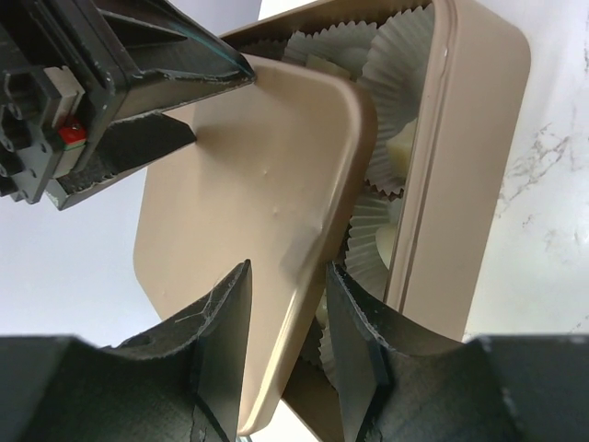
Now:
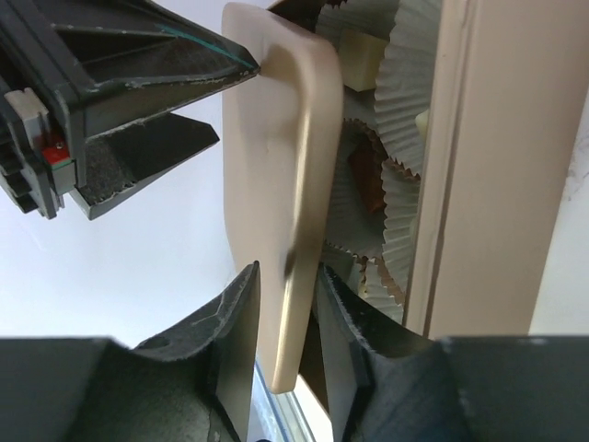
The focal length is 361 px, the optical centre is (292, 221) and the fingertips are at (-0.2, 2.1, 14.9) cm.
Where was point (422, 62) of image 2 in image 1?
[384, 94]
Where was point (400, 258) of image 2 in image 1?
[363, 263]
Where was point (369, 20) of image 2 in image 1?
[334, 52]
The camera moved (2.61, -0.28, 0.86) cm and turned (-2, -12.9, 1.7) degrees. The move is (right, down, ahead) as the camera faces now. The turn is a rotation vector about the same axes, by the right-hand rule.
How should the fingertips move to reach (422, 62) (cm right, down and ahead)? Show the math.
In image 1: (384, 94)
Lens distortion: small
Corrected for the turn = (384, 94) rotated by (2, 12.9, -1.7) degrees = (475, 63)
Shift in x = 475 - 422 = 53 px
Pixels from centre = 475 - 292 = 183 px
Depth = (focal length · move right - pixels from centre · move ahead) / shift = (361 · 2.61 - 183 · 0.86) / 53 = (942.21 - 157.38) / 53 = 784.83 / 53 = 14.8 cm
Right of the camera = (x - centre x) · depth / focal length = (422 - 292) · 14.8 / 361 = 5.3 cm
Down from the camera = (y - centre y) · depth / focal length = (62 - 221) · 14.8 / 361 = -6.5 cm
Offset = (right, down, depth) - fingertips = (5.3, -6.5, 14.8) - (-0.2, 2.1, 14.9) = (5.5, -8.6, -0.1) cm
Would the fingertips close on that exact spot? no
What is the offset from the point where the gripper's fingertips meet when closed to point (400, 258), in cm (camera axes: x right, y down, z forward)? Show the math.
In image 1: (363, 263)
Lens distortion: small
Corrected for the turn = (363, 263) rotated by (2, 12.9, -1.7) degrees = (454, 249)
Shift in x = 454 - 400 = 54 px
Pixels from centre = 454 - 292 = 162 px
Depth = (focal length · move right - pixels from centre · move ahead) / shift = (361 · 2.61 - 162 · 0.86) / 54 = (942.21 - 139.32) / 54 = 802.89 / 54 = 14.9 cm
Right of the camera = (x - centre x) · depth / focal length = (400 - 292) · 14.9 / 361 = 4.5 cm
Down from the camera = (y - centre y) · depth / focal length = (258 - 221) · 14.9 / 361 = 1.5 cm
Offset = (right, down, depth) - fingertips = (4.5, 1.5, 14.9) - (-0.2, 2.1, 14.9) = (4.7, -0.6, 0.0) cm
Would the fingertips close on that exact spot? maybe
